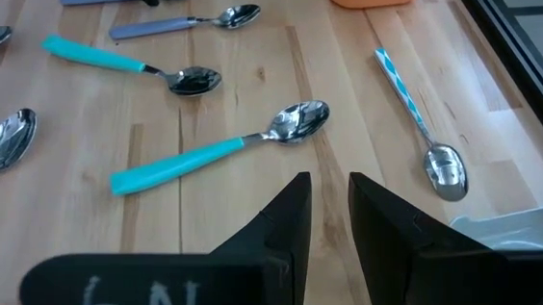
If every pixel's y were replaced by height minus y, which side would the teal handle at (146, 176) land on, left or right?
left
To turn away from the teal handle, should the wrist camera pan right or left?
right
